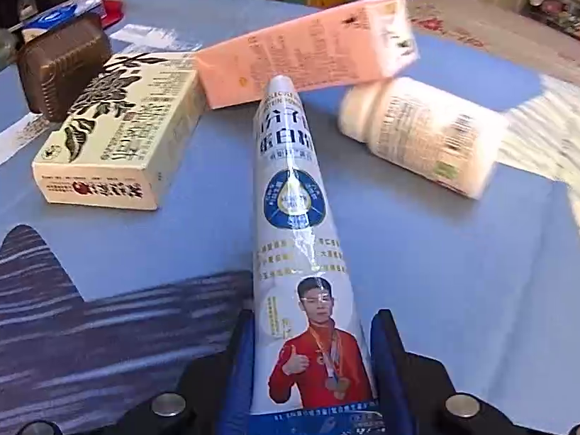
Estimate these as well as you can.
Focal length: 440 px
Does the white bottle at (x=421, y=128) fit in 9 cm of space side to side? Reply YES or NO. YES.
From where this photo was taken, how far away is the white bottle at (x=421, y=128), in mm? The camera is 208 mm from the white bottle at (x=421, y=128).
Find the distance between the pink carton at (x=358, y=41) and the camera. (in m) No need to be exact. Its depth is about 0.19 m.
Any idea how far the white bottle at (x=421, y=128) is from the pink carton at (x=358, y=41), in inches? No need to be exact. About 2 in apart.
